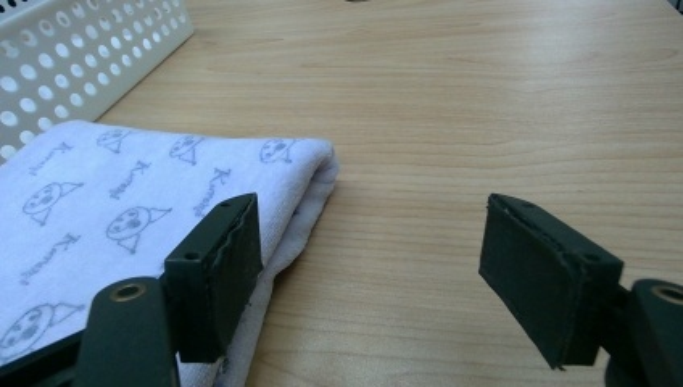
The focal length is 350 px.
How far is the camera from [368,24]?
321 mm

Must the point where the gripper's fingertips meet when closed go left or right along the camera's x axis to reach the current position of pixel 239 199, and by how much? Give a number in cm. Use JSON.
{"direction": "left", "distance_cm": 3.7}

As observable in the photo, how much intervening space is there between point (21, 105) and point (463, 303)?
0.288 m

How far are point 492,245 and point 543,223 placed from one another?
0.057ft

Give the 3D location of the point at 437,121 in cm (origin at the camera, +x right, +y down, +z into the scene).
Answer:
(5.9, -4.4, 21.1)

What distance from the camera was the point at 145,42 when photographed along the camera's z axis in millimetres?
313

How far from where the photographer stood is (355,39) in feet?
0.997

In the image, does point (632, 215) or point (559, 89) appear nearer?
point (632, 215)

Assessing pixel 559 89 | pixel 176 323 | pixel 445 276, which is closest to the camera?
pixel 176 323

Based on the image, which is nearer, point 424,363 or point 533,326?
point 533,326

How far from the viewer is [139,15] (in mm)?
301

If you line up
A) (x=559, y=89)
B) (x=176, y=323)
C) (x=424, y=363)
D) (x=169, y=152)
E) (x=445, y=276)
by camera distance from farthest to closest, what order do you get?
(x=559, y=89)
(x=169, y=152)
(x=445, y=276)
(x=424, y=363)
(x=176, y=323)

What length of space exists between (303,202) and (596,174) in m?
0.139

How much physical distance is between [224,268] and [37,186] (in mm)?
176

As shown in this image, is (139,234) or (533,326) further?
(139,234)

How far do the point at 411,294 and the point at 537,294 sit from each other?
67mm

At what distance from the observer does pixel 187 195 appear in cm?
16.3

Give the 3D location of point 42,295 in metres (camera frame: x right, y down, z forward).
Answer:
(-0.116, 0.040, 0.136)

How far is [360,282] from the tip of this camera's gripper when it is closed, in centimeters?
4.4

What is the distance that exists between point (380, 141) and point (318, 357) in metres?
0.124

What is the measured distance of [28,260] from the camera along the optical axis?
0.150m

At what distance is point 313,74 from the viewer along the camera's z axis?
0.273 meters

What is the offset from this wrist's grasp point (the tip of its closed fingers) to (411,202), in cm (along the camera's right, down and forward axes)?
(2.6, -0.4, 5.9)

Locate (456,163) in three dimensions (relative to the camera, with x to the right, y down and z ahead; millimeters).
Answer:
(62, -16, 184)

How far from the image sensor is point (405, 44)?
28.3 centimetres

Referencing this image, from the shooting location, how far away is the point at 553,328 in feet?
0.232

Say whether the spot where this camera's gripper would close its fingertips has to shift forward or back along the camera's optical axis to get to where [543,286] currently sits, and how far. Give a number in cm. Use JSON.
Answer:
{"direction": "back", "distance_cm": 3.9}
